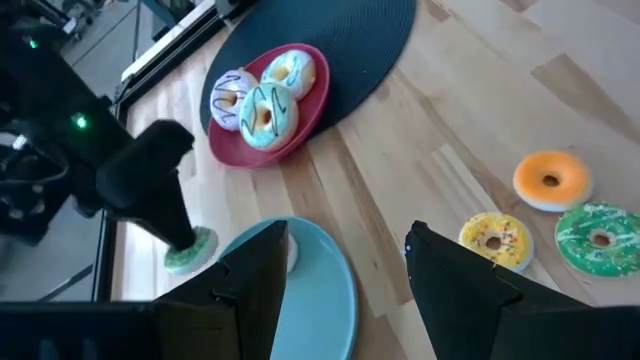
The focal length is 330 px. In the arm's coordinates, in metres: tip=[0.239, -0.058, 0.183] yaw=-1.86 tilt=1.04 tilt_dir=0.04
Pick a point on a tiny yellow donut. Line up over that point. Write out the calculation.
Tiny yellow donut: at (494, 234)
Spot straight below the gripper: (455, 328)
Offset right in the image ≈ 0.045 m
Offset up in the image ≈ 0.058 m
Image right, in the arm's axes = (cos(yaw), sin(yaw)) = (cos(-1.86), sin(-1.86)) = (-0.285, -0.958)
Image up, in the arm's axes = (-sin(yaw), cos(yaw)) = (0.958, -0.285)
Move = offset right × image right + offset up × image up = 0.045 × (-0.285, -0.958) + 0.058 × (0.958, -0.285) = (0.043, -0.060) m
New position = tip + move = (0.239, -0.058) + (0.043, -0.060) = (0.282, -0.118) m
Distance to move = √(0.043² + (-0.060)²) = 0.074 m
Lined up before moving (within 0.02 m)? 0.074 ≥ 0.02, so no
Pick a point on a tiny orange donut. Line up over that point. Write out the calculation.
Tiny orange donut: at (552, 176)
Spot straight below the gripper: (455, 328)
Offset right in the image ≈ 0.096 m
Offset up in the image ≈ 0.094 m
Image right, in the arm's axes = (cos(yaw), sin(yaw)) = (cos(-1.86), sin(-1.86)) = (-0.285, -0.958)
Image up, in the arm's axes = (-sin(yaw), cos(yaw)) = (0.958, -0.285)
Move = offset right × image right + offset up × image up = 0.096 × (-0.285, -0.958) + 0.094 × (0.958, -0.285) = (0.063, -0.119) m
New position = tip + move = (0.239, -0.058) + (0.063, -0.119) = (0.302, -0.177) m
Distance to move = √(0.063² + (-0.119)²) = 0.135 m
Lined up before moving (within 0.02 m)? 0.135 ≥ 0.02, so no
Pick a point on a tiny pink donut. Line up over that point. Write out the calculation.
Tiny pink donut: at (234, 84)
Spot straight below the gripper: (455, 328)
Offset right in the image ≈ -0.208 m
Offset up in the image ≈ 0.322 m
Image right, in the arm's axes = (cos(yaw), sin(yaw)) = (cos(-1.86), sin(-1.86)) = (-0.285, -0.958)
Image up, in the arm's axes = (-sin(yaw), cos(yaw)) = (0.958, -0.285)
Move = offset right × image right + offset up × image up = -0.208 × (-0.285, -0.958) + 0.322 × (0.958, -0.285) = (0.368, 0.107) m
New position = tip + move = (0.239, -0.058) + (0.368, 0.107) = (0.607, 0.049) m
Distance to move = √(0.368² + 0.107²) = 0.383 m
Lined up before moving (within 0.02 m)? 0.383 ≥ 0.02, so no
